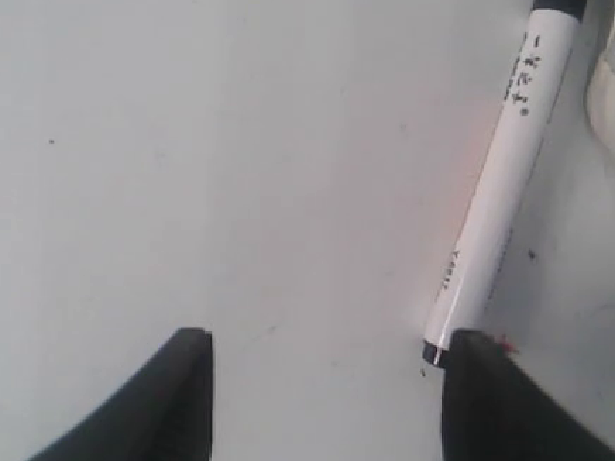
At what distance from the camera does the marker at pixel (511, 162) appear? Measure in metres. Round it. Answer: 0.18 m
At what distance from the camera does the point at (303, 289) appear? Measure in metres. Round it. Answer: 0.19 m
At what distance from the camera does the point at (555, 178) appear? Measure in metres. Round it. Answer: 0.20 m
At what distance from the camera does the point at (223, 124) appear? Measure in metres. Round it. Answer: 0.17 m
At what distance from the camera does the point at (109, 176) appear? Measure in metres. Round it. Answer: 0.17 m
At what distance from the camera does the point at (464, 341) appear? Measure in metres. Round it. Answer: 0.11 m
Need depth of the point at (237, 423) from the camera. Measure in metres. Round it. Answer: 0.19 m
